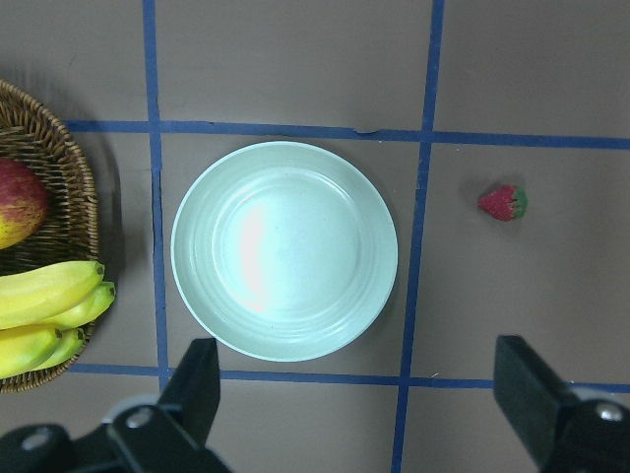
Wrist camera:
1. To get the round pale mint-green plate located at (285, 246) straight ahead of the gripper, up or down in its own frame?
Down.
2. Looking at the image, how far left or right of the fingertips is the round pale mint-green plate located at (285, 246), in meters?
Left: 0.051 m.
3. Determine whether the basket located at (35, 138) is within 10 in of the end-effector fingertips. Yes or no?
No.
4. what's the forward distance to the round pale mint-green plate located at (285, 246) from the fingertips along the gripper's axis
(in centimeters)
25.9 cm.
